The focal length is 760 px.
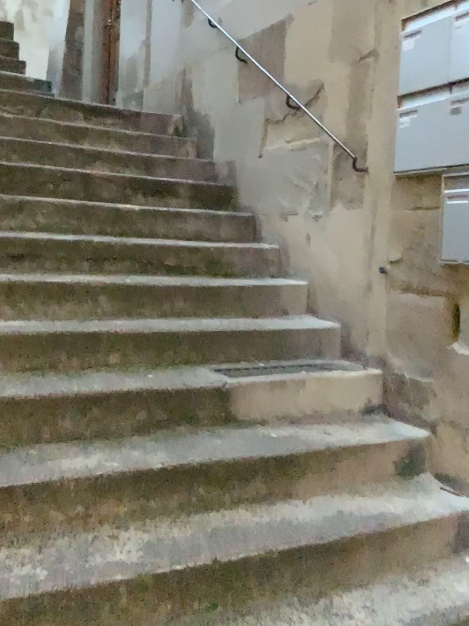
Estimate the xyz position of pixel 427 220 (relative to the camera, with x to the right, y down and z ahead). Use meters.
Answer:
(0.73, -0.35, 2.86)

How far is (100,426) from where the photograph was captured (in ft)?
8.17

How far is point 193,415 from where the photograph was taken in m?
2.69

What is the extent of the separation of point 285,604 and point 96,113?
11.8 ft

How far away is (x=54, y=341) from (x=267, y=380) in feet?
2.60

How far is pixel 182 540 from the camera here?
213 cm

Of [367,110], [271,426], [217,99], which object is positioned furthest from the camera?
[217,99]

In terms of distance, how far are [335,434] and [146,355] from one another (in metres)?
0.74

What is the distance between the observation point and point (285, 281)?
363 centimetres

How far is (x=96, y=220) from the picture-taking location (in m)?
3.70

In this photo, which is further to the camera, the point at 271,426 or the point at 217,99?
the point at 217,99

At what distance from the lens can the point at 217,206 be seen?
421cm

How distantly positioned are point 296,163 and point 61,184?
1.23 metres

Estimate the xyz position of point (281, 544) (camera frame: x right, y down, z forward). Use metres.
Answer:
(0.14, 0.66, 2.24)

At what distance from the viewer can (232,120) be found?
4409 millimetres

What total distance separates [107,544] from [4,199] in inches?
82.9

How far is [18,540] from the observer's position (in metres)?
2.04

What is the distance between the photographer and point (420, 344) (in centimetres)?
293

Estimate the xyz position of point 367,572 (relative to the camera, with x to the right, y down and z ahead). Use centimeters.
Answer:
(39, 77, 232)

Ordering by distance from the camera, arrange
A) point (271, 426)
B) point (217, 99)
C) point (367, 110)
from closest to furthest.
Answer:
point (271, 426) → point (367, 110) → point (217, 99)

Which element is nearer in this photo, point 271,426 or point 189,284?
point 271,426

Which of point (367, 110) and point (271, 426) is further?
point (367, 110)

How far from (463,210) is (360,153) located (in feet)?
2.40
